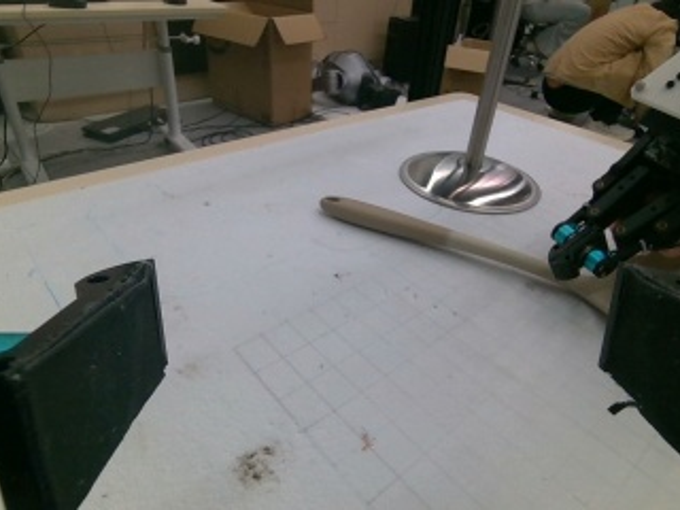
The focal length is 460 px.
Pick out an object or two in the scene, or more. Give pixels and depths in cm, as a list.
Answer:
- spoon [438, 236]: 38.1 cm

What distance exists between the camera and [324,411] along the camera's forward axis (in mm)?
246

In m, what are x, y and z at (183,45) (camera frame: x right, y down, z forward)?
(-0.851, -1.139, 2.488)

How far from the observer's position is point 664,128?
0.28 m

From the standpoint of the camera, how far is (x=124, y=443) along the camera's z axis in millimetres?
221

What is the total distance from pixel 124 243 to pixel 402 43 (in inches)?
127.79

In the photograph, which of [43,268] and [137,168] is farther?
[137,168]

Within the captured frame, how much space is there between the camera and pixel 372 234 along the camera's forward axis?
40.1cm

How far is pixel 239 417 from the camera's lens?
0.783 ft

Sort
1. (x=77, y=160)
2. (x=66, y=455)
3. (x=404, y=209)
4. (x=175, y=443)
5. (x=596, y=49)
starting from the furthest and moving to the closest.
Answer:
(x=596, y=49) → (x=77, y=160) → (x=404, y=209) → (x=175, y=443) → (x=66, y=455)

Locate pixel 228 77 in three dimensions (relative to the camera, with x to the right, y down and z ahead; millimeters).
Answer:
(-613, -973, 2516)

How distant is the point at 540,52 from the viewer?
362.1 centimetres

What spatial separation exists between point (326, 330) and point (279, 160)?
280 mm

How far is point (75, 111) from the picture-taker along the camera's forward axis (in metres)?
2.28

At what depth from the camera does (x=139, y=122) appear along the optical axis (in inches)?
87.99

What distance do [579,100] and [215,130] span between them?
208.0cm

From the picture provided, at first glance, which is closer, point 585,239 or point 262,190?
point 585,239

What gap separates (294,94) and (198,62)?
0.61 meters
